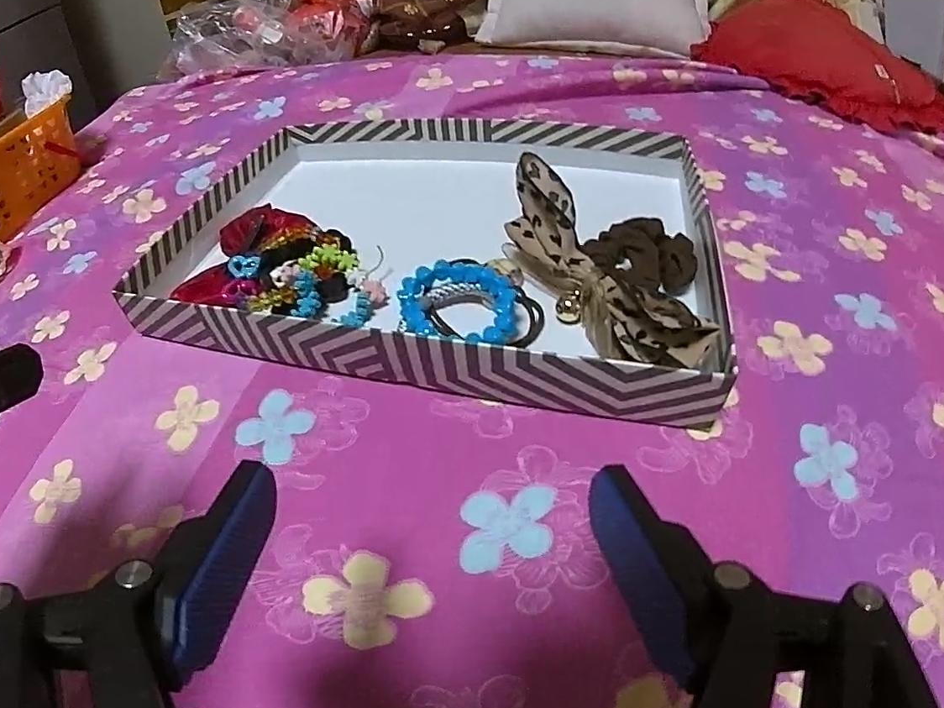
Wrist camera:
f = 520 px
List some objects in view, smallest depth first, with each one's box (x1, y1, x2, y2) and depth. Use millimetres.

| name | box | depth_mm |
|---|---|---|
| striped box tray | [114, 118, 737, 427] | 192 |
| dark brown scrunchie | [580, 218, 698, 296] | 233 |
| blue beaded bracelet | [397, 260, 517, 345] | 238 |
| colorful beaded hair tie | [398, 259, 544, 348] | 259 |

